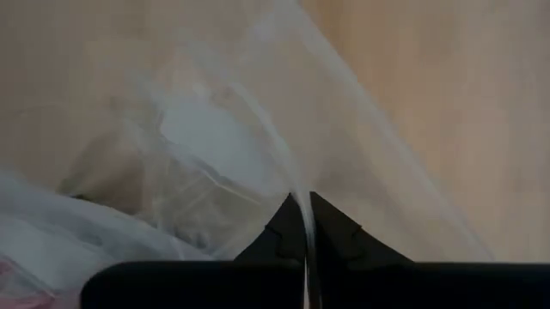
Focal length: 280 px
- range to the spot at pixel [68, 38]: 7 inches
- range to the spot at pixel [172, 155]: 8 inches
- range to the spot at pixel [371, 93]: 9 inches
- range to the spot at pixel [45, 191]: 7 inches
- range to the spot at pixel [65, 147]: 7 inches
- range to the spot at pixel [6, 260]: 7 inches
